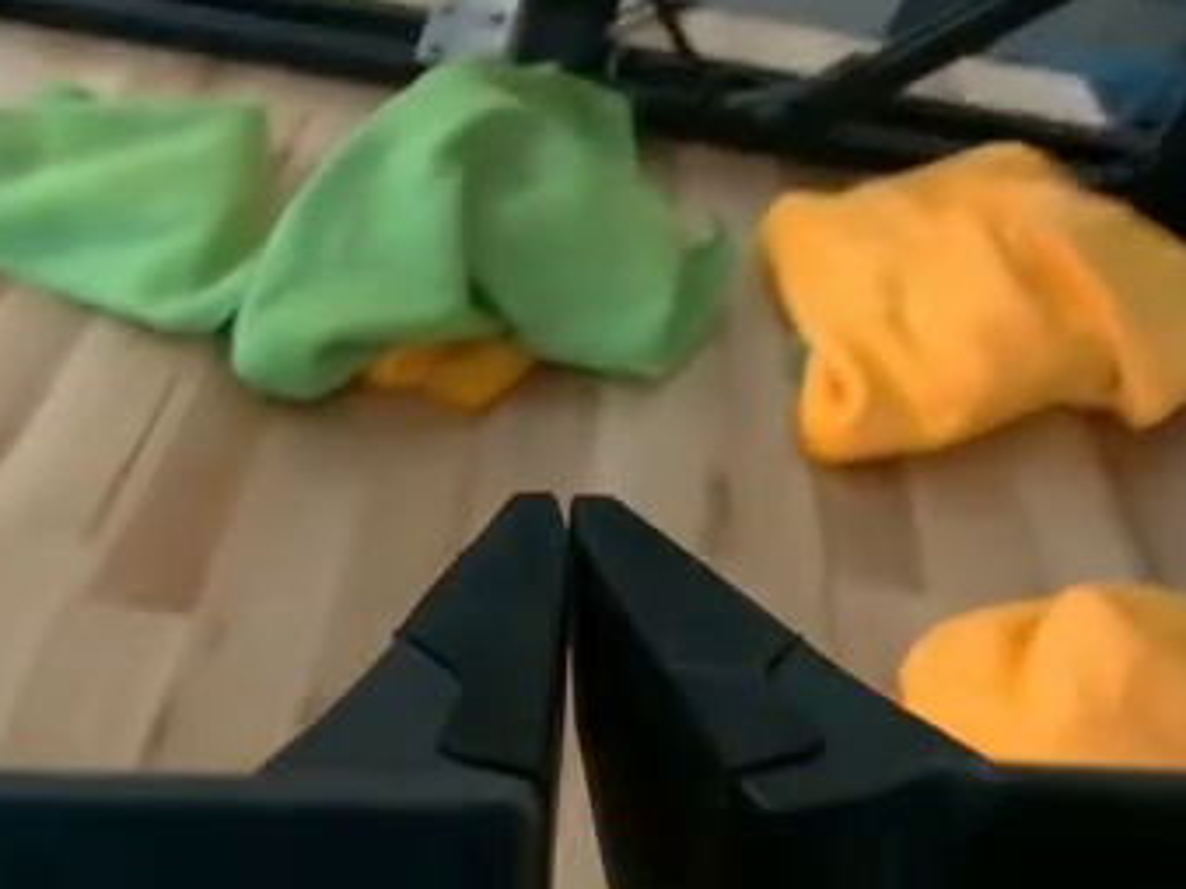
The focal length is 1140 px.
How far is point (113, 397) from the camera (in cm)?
46.1
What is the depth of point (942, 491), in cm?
47.3
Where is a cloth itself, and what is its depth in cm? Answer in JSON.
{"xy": [1096, 677], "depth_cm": 33.3}
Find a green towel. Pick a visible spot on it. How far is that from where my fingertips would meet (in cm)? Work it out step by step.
Where the fingertips would meet: pixel (575, 554), depth ≈ 11.0 cm
Green towel: pixel (481, 225), depth ≈ 49.3 cm
Ahead = object depth - fingertip depth = 49.3 - 11.0 = 38.3 cm
Right of the fingertips ≈ -0.5 cm
Down from the fingertips ≈ -7.6 cm
Total distance = √(ahead² + right² + down²) = √(38.3² + (-0.5)² + (-7.6)²) = 39.0 cm
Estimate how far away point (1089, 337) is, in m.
0.483
